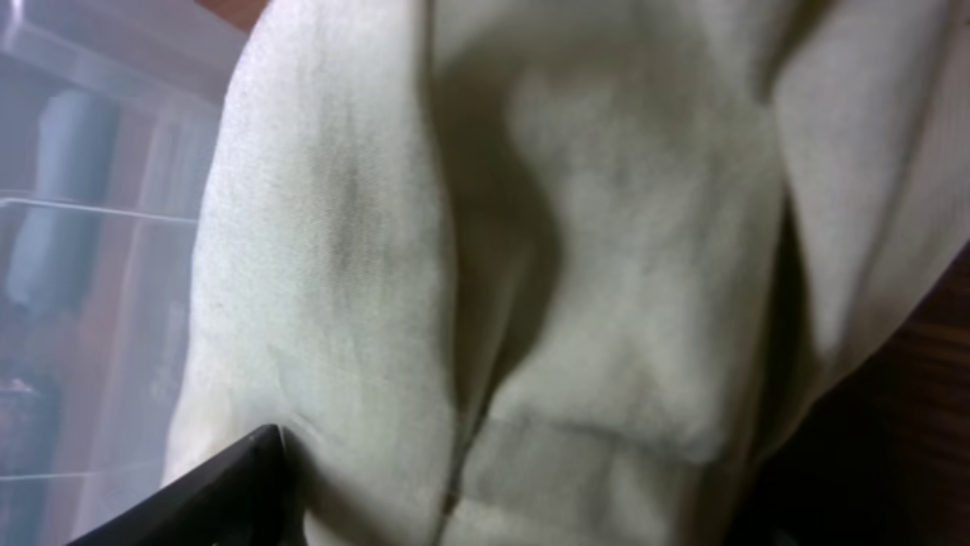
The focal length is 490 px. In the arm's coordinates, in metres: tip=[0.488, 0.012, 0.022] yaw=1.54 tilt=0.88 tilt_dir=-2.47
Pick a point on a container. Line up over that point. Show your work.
Container: at (91, 228)
Going straight down, the gripper lands at: (479, 451)
Error right in the picture ≈ -0.329 m
Error up in the picture ≈ 0.105 m
Picture right, in the arm's axes = (cos(yaw), sin(yaw)) = (cos(1.54), sin(1.54)) = (0.031, 1.000)
Picture up, in the arm's axes = (-sin(yaw), cos(yaw)) = (-1.000, 0.031)
Move = error right · picture right + error up · picture up = -0.329 · (0.031, 1.000) + 0.105 · (-1.000, 0.031) = (-0.115, -0.326) m
Goal = tip + move = (0.488, 0.012) + (-0.115, -0.326) = (0.373, -0.314) m
Distance to move = √((-0.115)² + (-0.326)²) = 0.346 m
Lined up before the move (within 0.02 m)? 0.346 ≥ 0.02, so no
